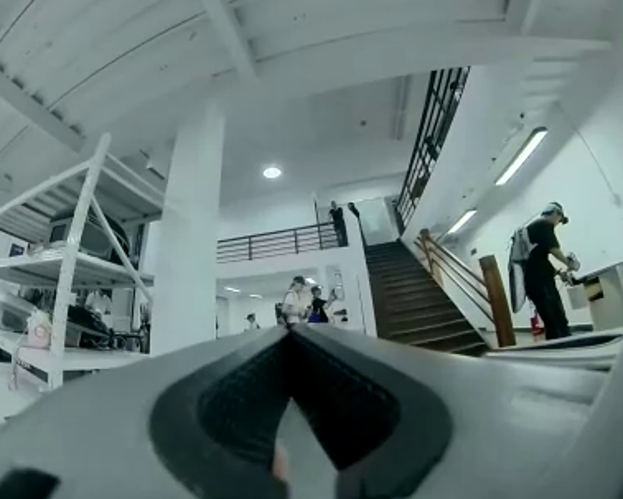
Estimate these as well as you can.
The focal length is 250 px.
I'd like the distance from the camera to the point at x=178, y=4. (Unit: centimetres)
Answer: Roughly 94.5 centimetres.
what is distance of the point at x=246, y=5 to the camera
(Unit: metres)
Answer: Roughly 1.060 metres.
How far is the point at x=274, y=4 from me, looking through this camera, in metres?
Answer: Roughly 1.088 metres.
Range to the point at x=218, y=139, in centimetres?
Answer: Roughly 151.7 centimetres.
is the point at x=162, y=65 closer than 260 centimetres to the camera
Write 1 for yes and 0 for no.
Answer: 1
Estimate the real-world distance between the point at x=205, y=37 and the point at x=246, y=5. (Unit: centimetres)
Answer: Roughly 37.3 centimetres.
